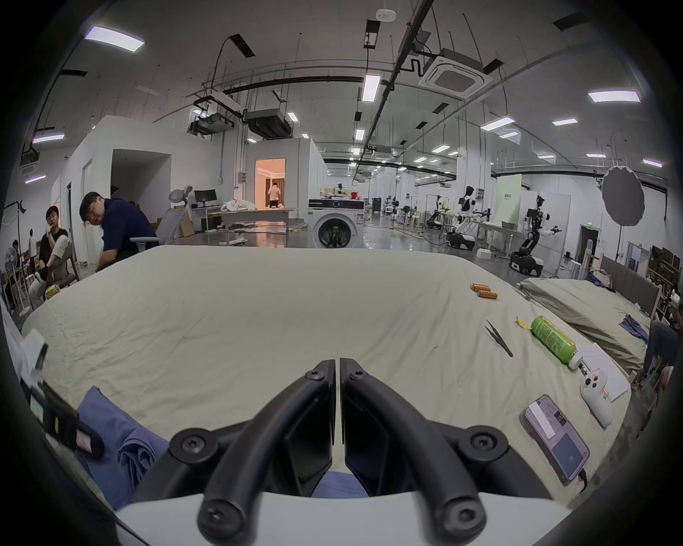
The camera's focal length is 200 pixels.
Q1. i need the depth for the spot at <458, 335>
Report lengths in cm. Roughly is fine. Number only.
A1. 37

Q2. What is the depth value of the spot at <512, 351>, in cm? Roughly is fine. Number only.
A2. 31

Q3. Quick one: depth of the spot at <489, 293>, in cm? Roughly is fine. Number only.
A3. 56

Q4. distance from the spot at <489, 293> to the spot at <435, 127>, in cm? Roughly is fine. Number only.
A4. 893

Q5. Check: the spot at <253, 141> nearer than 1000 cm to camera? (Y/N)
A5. Y

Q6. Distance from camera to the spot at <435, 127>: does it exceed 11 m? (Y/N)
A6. N

